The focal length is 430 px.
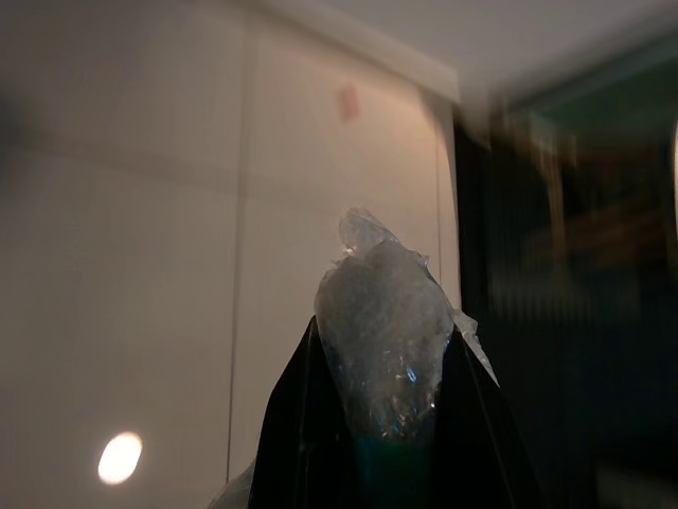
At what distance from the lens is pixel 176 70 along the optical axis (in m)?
0.859

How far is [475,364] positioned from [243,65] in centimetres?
96.0

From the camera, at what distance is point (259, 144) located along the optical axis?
0.899 m

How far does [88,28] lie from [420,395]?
3.337ft

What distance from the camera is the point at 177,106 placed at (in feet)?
2.797

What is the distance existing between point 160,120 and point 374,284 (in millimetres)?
881

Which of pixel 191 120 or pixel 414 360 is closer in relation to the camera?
pixel 414 360

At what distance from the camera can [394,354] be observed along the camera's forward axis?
0.072 m

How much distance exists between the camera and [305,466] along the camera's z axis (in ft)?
0.205

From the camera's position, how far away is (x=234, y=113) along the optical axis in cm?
88.7

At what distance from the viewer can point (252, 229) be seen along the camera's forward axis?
0.869 m

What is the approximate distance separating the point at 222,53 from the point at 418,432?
3.184 ft

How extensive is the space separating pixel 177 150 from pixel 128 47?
0.731ft

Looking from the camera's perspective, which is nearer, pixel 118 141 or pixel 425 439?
pixel 425 439

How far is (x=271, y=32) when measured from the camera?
959mm

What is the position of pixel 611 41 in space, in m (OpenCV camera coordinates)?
(0.654, -0.495, 1.026)

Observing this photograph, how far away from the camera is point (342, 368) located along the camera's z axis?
73 mm

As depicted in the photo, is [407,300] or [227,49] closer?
[407,300]

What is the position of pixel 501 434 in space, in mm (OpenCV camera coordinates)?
(25, 28, 65)

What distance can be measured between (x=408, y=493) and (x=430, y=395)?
0.049ft

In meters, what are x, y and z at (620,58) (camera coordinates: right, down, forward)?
(0.698, -0.470, 1.062)
